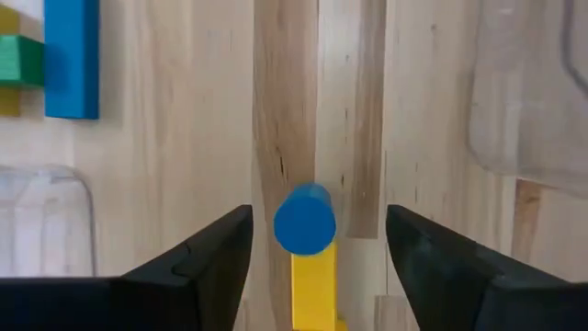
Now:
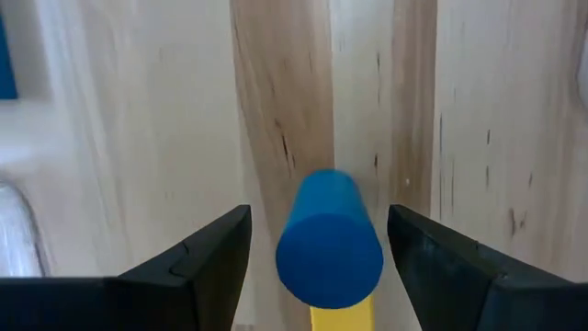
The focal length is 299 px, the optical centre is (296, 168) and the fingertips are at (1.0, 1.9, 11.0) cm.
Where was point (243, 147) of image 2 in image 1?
[252, 164]
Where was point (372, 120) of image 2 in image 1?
[341, 153]
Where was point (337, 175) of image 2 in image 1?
[316, 186]
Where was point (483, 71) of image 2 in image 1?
[412, 126]
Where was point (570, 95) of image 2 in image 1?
[464, 144]
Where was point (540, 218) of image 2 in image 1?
[451, 223]
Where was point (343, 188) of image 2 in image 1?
[319, 195]
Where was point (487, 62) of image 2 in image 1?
[414, 121]
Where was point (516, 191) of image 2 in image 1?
[435, 204]
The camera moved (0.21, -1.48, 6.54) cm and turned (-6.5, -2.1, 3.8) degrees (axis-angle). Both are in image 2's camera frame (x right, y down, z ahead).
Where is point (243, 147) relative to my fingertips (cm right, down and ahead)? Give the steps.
Match in image 1: (252, 164)
Lens distortion: small
Corrected for the turn = (252, 164) rotated by (6.5, 2.1, -3.8) degrees = (262, 133)
Parallax in x = 262 − 243 = 19 px
Pixels from centre = 262 − 296 = -34 px
Depth = (focal length × move right − pixels from centre × move ahead) ÷ parallax = (299 × 0.21 − (-34) × 6.54) ÷ 19 = (62.79 − (-222.36)) ÷ 19 = 285.15 ÷ 19 = 15.0 cm
Right of the camera = (x − centre x) × depth ÷ focal length = (243 − 296) × 15.0 ÷ 299 = -2.7 cm
Down from the camera = (y − centre y) × depth ÷ focal length = (147 − 168) × 15.0 ÷ 299 = -1.1 cm
Offset = (right, down, depth) − fingertips = (-2.7, -1.1, 15.0) − (1.0, 1.9, 11.0) = (-3.7, -3.0, 4.0) cm
Would the fingertips close on that exact spot? no
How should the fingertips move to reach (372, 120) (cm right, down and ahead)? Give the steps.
Match in image 1: (341, 153)
Lens distortion: small
Corrected for the turn = (341, 153) rotated by (6.5, 2.1, -3.8) degrees = (351, 115)
Parallax in x = 351 − 372 = -21 px
Pixels from centre = 351 − 296 = 55 px
Depth = (focal length × move right − pixels from centre × move ahead) ÷ parallax = (299 × 0.21 − 55 × 6.54) ÷ (-21) = (62.79 − 359.7) ÷ (-21) = -296.91 ÷ (-21) = 14.1 cm
Right of the camera = (x − centre x) × depth ÷ focal length = (372 − 296) × 14.1 ÷ 299 = 3.6 cm
Down from the camera = (y − centre y) × depth ÷ focal length = (120 − 168) × 14.1 ÷ 299 = -2.3 cm
Offset = (right, down, depth) − fingertips = (3.6, -2.3, 14.1) − (1.0, 1.9, 11.0) = (2.6, -4.2, 3.1) cm
Would the fingertips close on that exact spot? no
